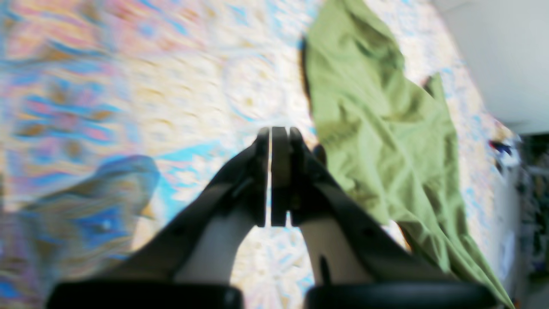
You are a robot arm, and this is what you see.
1. Pick the nearer of the spot at (71, 89) and the spot at (497, 232).
spot at (71, 89)
2. Between the spot at (141, 117) and the spot at (497, 232), how far is it, in inches? Just the number.
44.2
3. Going by depth from the camera, is the spot at (168, 213) the nearer one relative to the spot at (454, 111)?
Yes
